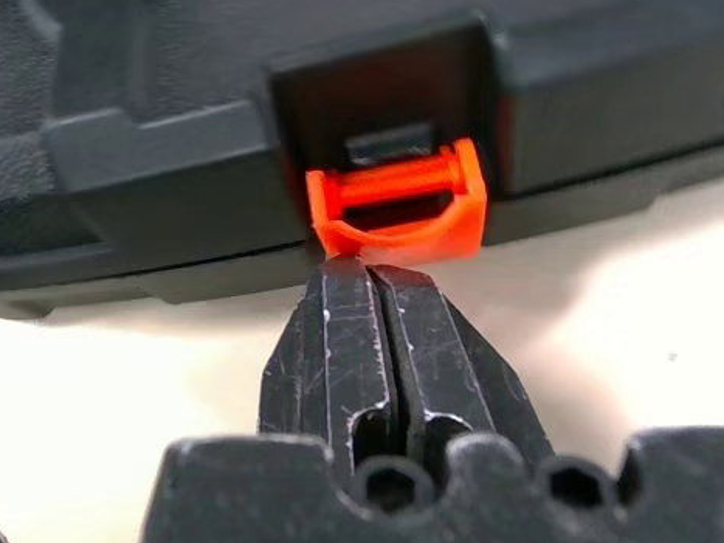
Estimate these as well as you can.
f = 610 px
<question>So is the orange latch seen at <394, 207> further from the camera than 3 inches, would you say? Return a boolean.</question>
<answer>True</answer>
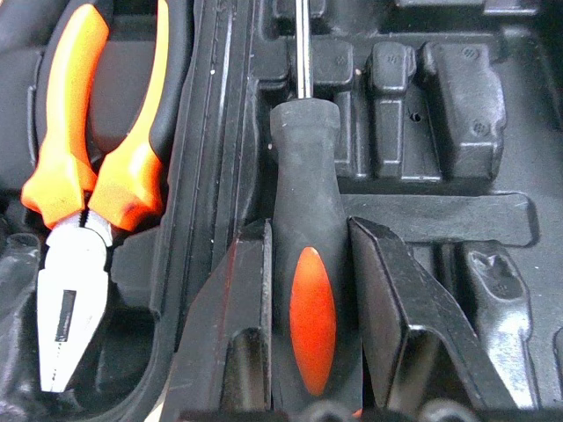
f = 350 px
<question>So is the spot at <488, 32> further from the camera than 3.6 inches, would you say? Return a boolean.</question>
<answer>True</answer>
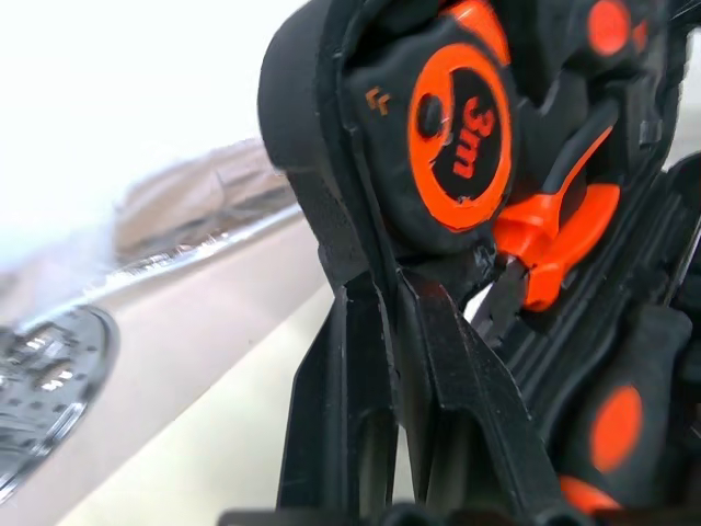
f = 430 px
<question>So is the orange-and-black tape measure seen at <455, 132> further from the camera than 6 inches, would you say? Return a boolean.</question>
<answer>False</answer>
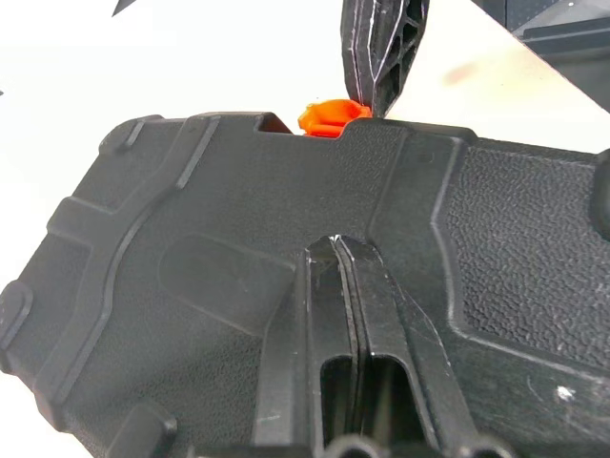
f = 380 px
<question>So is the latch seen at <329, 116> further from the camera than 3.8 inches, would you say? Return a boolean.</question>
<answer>True</answer>
